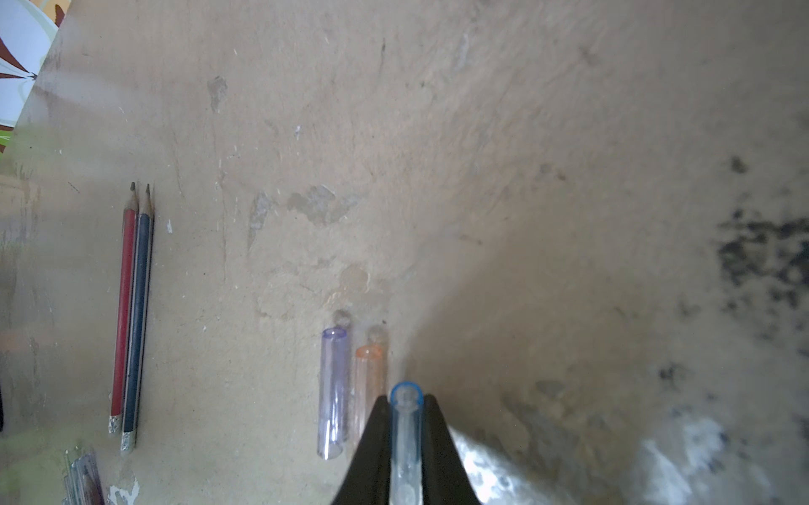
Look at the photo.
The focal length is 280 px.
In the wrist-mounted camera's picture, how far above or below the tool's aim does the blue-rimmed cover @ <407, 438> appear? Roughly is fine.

Down: 11 millimetres

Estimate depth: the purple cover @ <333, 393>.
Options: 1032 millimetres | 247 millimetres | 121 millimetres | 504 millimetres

121 millimetres

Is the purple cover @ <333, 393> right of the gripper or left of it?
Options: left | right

left

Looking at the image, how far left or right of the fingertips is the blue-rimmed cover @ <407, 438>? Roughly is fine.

Right: 1 millimetre

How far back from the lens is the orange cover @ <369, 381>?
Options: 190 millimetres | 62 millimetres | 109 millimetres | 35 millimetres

109 millimetres

